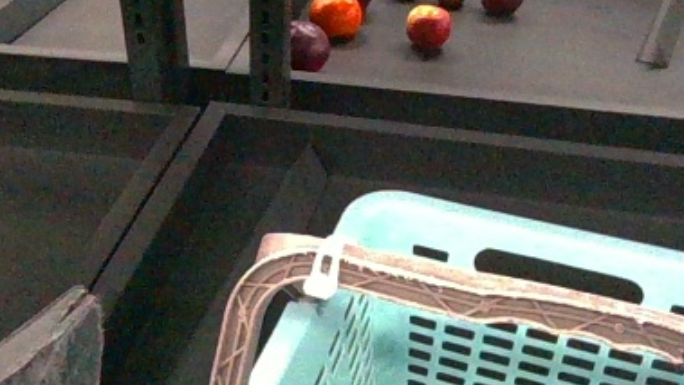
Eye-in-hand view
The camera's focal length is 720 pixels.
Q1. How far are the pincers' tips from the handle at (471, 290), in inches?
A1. 6.5in

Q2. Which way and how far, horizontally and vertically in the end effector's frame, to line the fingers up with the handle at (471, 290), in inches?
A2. 1.7in to the right / 4.0in down

